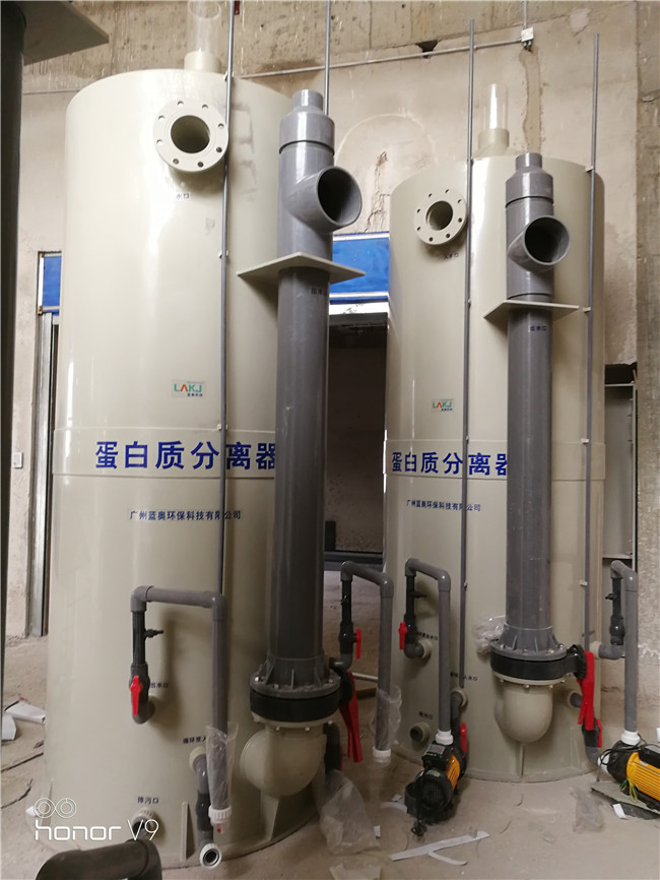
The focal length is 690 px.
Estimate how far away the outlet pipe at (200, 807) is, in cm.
249.1
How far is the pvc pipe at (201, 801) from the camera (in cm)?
249.1
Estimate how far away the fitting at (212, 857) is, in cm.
238.9
